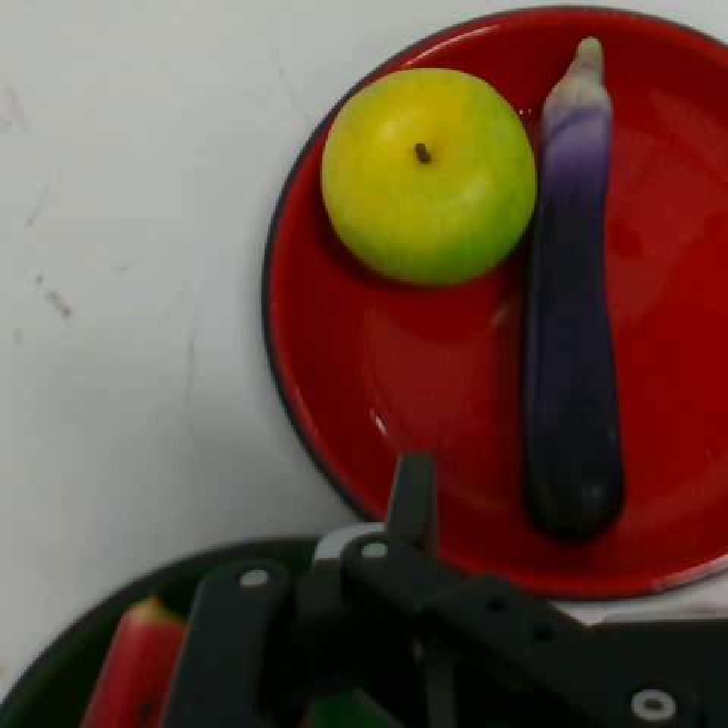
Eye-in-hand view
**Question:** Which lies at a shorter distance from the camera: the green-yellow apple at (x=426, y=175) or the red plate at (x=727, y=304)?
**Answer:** the green-yellow apple

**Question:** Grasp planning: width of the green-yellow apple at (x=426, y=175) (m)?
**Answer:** 0.078 m

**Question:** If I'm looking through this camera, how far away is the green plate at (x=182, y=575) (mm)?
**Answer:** 308 mm

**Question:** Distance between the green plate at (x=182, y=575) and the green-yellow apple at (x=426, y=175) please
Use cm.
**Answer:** 15.9 cm

